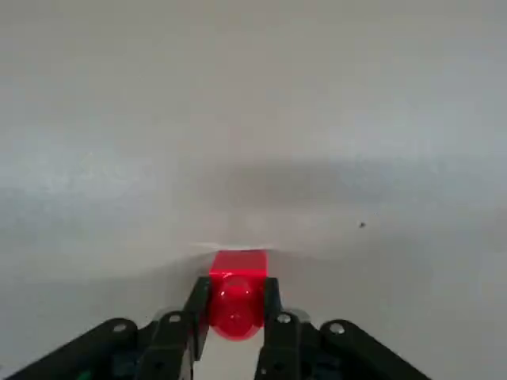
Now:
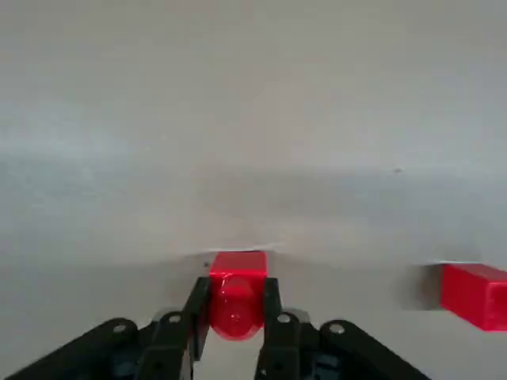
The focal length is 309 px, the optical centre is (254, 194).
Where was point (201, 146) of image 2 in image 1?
[357, 113]
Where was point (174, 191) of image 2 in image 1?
[337, 158]
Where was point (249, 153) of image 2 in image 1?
[399, 116]
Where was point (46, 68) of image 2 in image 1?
[215, 57]
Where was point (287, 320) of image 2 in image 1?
on the gripper
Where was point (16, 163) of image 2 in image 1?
[196, 147]
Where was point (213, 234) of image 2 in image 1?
[375, 193]
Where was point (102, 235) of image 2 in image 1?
[278, 205]
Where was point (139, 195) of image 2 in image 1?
[307, 164]
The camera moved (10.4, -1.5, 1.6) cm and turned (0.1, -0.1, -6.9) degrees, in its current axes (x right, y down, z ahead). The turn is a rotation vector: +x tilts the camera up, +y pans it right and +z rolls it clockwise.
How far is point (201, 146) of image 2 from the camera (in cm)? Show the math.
Match in image 1: (357, 113)
Lens distortion: small
Without the rotation = (357, 113) rotated by (-0.1, 0.1, 6.9) degrees = (367, 127)
Shift in x = 367 - 201 = 166 px
Pixels from centre = 367 - 254 = 113 px
Depth = (focal length · move right - pixels from centre · move ahead) / shift = (309 · 10.4 - 113 · 1.6) / 166 = (3213.6 - 180.8) / 166 = 3032.8 / 166 = 18.3 cm
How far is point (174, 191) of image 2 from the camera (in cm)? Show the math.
Match in image 1: (337, 158)
Lens distortion: small
Without the rotation = (337, 158) rotated by (-0.1, 0.1, 6.9) degrees = (341, 169)
Shift in x = 341 - 174 = 167 px
Pixels from centre = 341 - 254 = 87 px
Depth = (focal length · move right - pixels from centre · move ahead) / shift = (309 · 10.4 - 87 · 1.6) / 167 = (3213.6 - 139.2) / 167 = 3074.4 / 167 = 18.4 cm
